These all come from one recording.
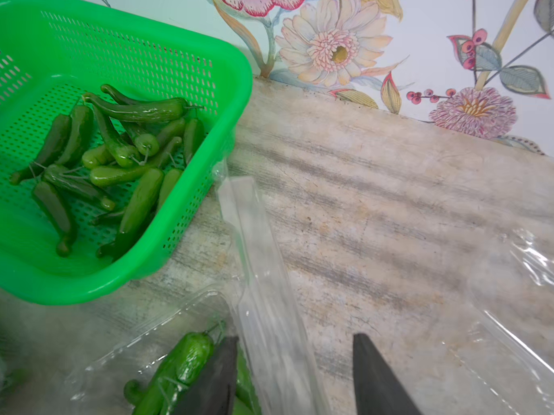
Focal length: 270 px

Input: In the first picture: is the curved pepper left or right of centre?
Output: Left.
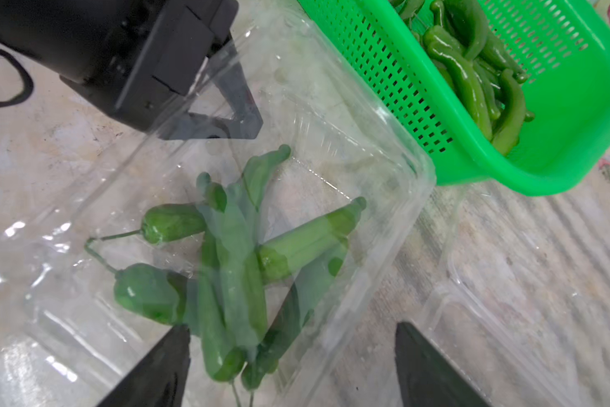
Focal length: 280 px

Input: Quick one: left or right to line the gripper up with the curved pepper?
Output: Right.
